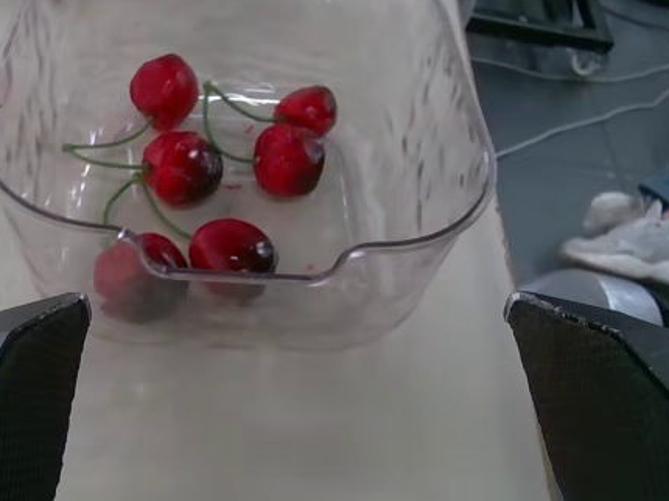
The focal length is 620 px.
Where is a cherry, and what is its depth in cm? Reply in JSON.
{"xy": [165, 84], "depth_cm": 25.4}
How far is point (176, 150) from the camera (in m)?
0.234
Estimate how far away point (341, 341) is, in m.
0.221
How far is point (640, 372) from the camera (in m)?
0.069
